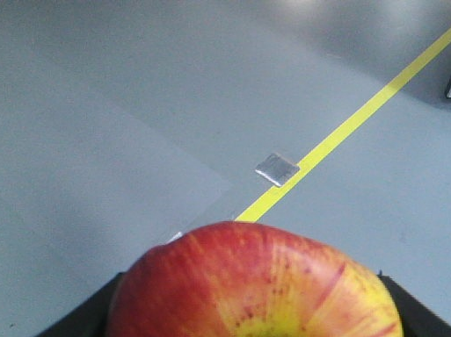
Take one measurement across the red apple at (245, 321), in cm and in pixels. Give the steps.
Actual size ≈ 6.3 cm
Opposite edges: (108, 321), (399, 321)
Size in pixels = 399 - 108 = 291 px
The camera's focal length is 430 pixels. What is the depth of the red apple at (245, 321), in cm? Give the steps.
Distance = focal length × actual size / size in pixels = 430 × 6.3 / 291 = 9.3 cm
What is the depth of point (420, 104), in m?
1.707
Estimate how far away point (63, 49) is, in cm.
198.4
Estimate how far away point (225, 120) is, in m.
1.668
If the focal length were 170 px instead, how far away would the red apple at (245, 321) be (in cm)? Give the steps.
Distance = focal length × actual size / size in pixels = 170 × 6.3 / 291 = 3.7 cm
